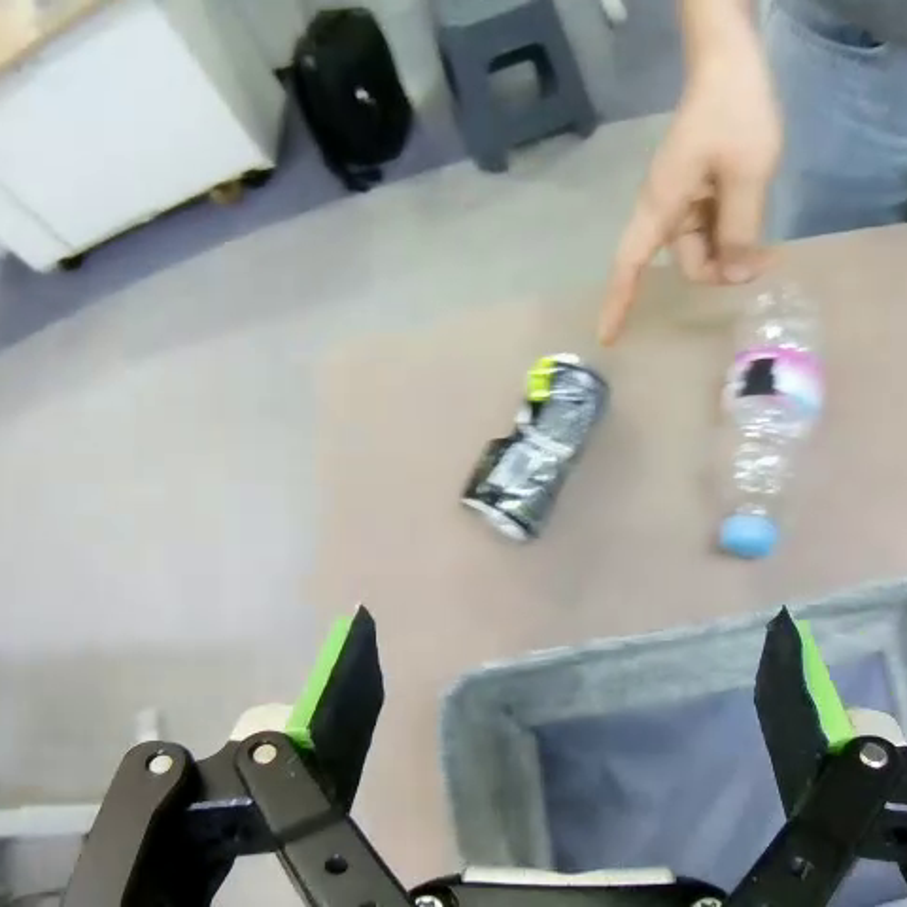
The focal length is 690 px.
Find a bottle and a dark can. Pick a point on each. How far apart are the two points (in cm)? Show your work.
Bottle: at (768, 420), depth ≈ 37.9 cm
Dark can: at (537, 448), depth ≈ 40.5 cm
Gap in the image plane ≈ 13.3 cm
Depth gap = 40.5 - 37.9 = 2.6 cm
Straight-line distance = √(gap in the image plane² + depth gap²) = √(13.3² + 2.6²) = 13.6 cm
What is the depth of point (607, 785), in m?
0.366
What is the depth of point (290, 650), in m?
1.331
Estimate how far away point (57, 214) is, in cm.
169.0
